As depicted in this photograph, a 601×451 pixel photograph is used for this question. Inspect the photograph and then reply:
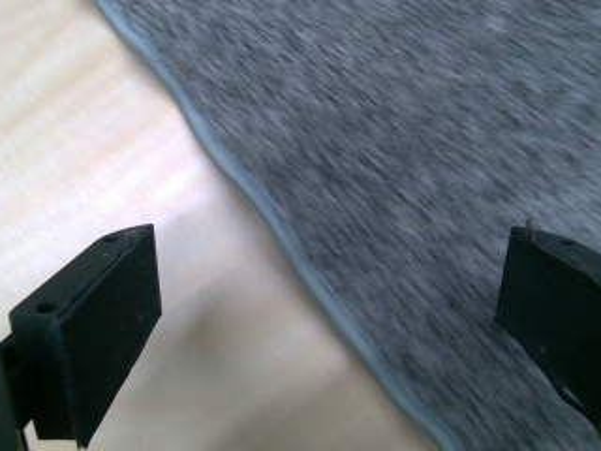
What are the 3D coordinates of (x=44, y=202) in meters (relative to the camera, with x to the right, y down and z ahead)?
(-0.079, -0.007, 0.124)

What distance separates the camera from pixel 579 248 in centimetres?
8.0

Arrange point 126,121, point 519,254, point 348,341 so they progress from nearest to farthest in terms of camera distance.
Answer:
point 519,254
point 348,341
point 126,121

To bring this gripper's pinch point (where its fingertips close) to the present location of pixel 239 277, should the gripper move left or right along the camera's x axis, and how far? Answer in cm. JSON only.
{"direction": "left", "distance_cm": 2.5}

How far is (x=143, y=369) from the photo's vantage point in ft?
0.36

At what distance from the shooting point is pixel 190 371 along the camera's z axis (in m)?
0.11

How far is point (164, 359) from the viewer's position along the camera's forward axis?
0.363 ft

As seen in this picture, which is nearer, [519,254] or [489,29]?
[519,254]

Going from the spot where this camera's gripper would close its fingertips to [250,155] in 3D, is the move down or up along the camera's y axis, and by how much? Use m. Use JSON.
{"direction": "up", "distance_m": 0.030}

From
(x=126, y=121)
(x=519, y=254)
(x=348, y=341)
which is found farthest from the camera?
(x=126, y=121)

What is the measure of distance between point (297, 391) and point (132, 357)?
0.05m

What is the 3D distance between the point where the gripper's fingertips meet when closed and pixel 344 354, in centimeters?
2.8

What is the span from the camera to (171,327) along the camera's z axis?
113 mm

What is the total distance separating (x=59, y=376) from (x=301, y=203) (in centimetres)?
7.8

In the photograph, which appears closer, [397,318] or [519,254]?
[519,254]

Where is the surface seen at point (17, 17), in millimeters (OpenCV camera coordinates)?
(-102, -75, 145)

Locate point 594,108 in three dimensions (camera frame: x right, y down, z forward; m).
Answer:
(0.094, -0.037, 0.131)

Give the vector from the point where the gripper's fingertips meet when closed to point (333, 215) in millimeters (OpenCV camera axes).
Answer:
(2, -11, 8)

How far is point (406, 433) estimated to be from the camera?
0.10 m

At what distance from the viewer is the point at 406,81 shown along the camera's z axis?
0.443 ft

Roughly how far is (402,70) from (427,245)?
0.06 m

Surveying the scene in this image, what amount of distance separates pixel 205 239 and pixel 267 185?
0.03 m

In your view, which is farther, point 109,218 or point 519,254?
point 109,218

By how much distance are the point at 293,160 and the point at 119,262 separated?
6.6 cm

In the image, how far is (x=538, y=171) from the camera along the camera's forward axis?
0.12 m

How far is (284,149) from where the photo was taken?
0.13 meters

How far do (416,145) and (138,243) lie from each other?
0.287 ft
